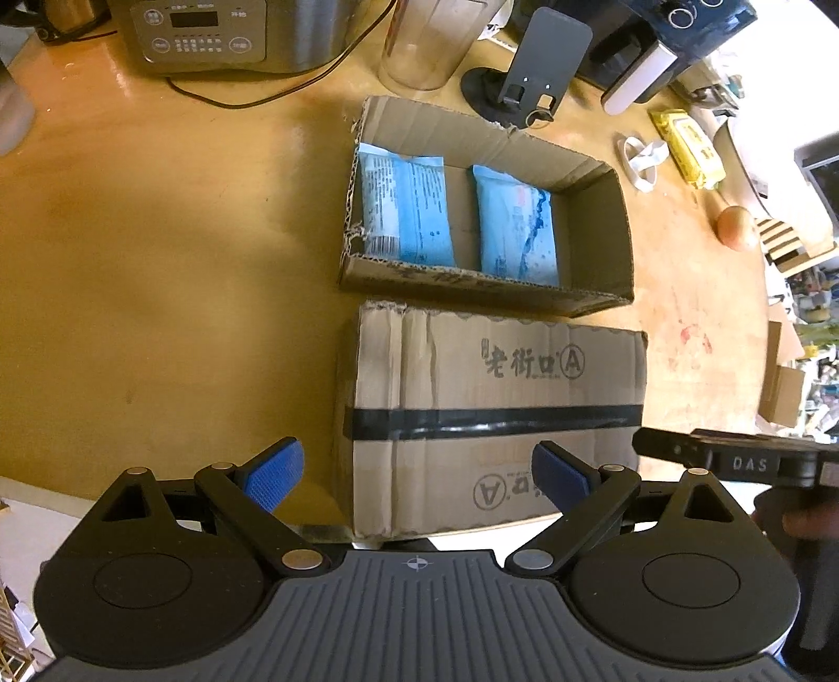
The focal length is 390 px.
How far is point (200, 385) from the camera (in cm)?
25.4
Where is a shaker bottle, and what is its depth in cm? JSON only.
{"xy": [429, 34], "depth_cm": 23.3}
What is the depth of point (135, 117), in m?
0.239
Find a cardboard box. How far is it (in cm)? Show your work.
Location: (447, 401)
Endpoints: (475, 527), (498, 317)
Size in the image = √((498 − 475)² + (527 − 317)²) = 211 px
Physical size ≈ 12.7 cm
Depth = focal length × physical size / size in the image = 390 × 12.7 / 211 = 23.5 cm
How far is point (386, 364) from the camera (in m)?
0.207
